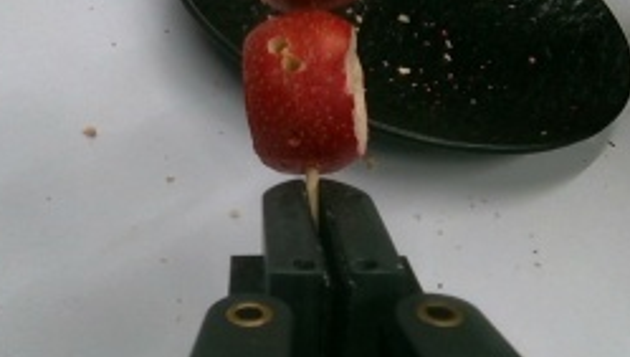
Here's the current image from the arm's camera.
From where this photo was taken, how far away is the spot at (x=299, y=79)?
8.4 cm.
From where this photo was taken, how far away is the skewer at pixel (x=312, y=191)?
9.9 cm.
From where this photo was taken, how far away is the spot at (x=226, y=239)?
16.5 cm.
